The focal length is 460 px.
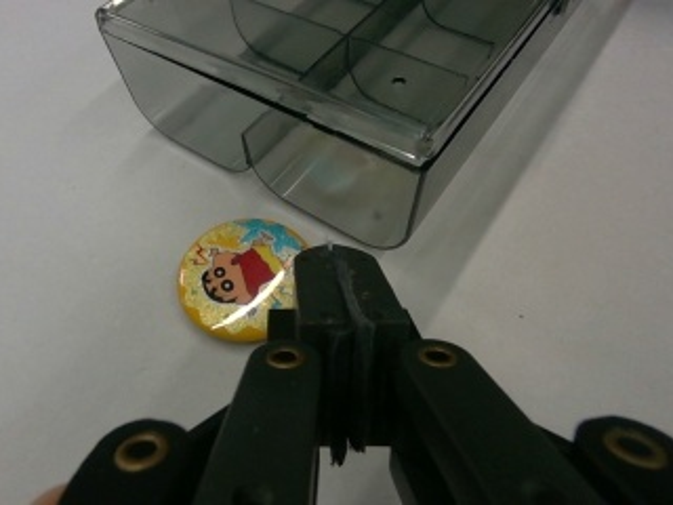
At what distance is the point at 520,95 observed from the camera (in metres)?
0.193

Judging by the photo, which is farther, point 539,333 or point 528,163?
point 528,163

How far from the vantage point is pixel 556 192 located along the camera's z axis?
0.166 metres

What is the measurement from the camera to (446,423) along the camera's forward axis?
2.27 inches

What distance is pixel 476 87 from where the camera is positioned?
121 millimetres

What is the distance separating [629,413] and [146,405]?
0.129m

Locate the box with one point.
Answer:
(343, 95)

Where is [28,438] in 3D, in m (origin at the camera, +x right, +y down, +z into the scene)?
(-0.085, 0.052, 0.118)

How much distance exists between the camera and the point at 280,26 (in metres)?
0.184

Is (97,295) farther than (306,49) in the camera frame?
No

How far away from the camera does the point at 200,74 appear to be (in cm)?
13.2

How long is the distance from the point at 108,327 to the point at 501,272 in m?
0.124

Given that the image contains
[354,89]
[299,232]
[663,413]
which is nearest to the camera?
[663,413]

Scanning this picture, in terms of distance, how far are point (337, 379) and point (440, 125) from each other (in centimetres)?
6.8

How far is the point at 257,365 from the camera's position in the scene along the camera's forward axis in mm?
67

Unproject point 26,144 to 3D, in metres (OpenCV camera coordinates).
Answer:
(-0.131, -0.046, 0.180)

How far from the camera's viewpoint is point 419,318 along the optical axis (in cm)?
13.9

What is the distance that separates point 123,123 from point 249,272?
0.100 metres
